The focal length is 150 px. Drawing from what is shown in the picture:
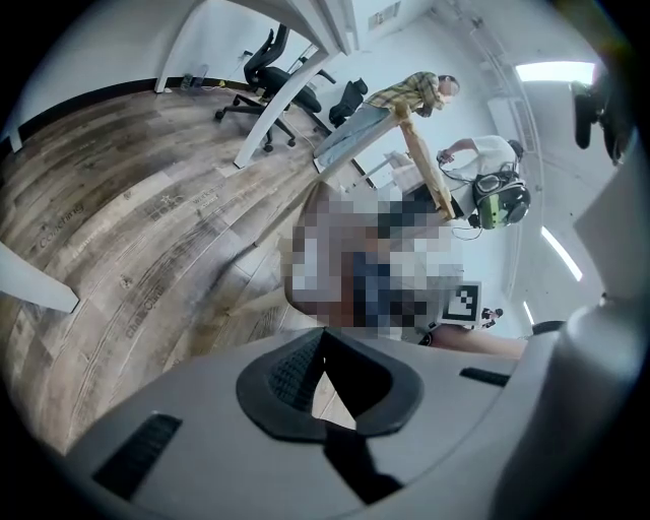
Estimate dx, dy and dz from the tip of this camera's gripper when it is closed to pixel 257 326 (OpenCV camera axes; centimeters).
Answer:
(-24.6, 21.0, 39.5)

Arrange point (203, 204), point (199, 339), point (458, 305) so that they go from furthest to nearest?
point (203, 204) > point (199, 339) > point (458, 305)

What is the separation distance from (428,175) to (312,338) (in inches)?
20.20

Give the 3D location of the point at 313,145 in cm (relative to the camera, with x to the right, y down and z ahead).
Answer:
(-11.2, -133.8, 164.4)

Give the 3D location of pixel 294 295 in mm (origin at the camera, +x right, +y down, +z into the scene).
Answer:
(-36, 52, 189)

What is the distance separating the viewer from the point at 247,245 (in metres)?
0.60

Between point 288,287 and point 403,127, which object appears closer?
point 288,287

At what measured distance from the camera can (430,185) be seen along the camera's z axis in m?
0.39

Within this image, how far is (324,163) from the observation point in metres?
1.45

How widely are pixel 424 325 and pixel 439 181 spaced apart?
0.42 metres

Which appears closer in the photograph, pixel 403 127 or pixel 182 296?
pixel 403 127

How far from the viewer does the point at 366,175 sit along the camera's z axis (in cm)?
202.8

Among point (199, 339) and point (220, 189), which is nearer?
point (199, 339)

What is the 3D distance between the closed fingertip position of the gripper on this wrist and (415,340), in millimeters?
204

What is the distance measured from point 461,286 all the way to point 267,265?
0.64m

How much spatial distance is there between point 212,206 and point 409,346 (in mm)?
733

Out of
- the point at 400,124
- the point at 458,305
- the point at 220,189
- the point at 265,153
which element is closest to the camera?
the point at 458,305

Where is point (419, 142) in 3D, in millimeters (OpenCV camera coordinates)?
(245, -282, 295)

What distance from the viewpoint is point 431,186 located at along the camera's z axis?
392mm

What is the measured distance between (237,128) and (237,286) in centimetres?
107.9

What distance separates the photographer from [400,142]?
2.22m

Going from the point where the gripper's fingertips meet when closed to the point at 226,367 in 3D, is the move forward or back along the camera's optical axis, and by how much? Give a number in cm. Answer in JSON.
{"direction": "back", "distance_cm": 5.5}

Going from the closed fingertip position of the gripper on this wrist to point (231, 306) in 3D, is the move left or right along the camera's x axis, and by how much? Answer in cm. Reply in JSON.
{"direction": "left", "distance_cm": 32.3}

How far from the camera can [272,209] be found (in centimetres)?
78.0

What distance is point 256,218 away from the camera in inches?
26.94

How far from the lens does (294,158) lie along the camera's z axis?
116.9 cm

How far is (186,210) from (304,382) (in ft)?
2.21
